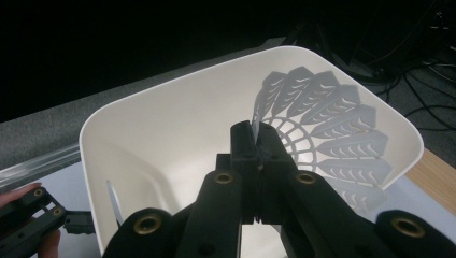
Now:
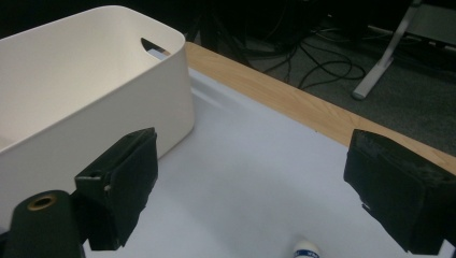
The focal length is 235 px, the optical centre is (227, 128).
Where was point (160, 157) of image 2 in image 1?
hidden
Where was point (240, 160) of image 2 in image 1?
out of view
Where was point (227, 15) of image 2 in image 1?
[334, 29]
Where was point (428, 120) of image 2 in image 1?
out of view
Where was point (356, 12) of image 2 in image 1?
out of view
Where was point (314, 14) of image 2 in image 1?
[435, 44]
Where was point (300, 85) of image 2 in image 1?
hidden
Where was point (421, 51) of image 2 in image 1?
out of view
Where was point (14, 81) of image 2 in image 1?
[179, 114]
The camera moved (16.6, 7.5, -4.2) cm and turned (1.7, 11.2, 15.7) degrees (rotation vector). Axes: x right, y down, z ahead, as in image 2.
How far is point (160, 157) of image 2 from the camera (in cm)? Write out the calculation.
Same point in image 1: hidden, so can't triangulate
Estimated depth ≈ 32.8 cm
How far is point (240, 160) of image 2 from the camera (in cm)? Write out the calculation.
Same point in image 1: out of view, so can't triangulate
Estimated depth ≈ 33.1 cm
